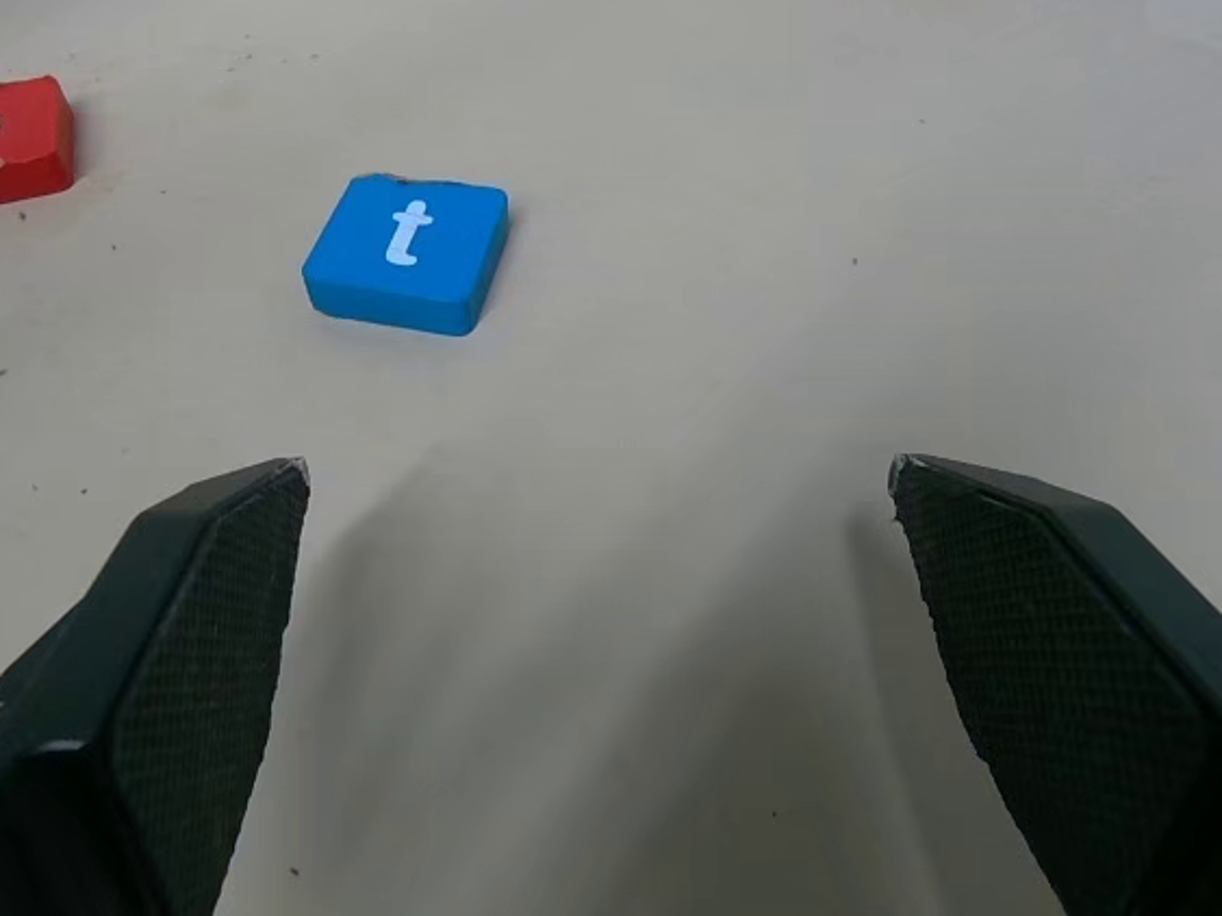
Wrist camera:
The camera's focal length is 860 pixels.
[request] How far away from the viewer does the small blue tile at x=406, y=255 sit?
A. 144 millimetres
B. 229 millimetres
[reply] A.
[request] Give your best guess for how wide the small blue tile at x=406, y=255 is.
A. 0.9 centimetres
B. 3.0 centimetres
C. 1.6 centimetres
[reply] B.
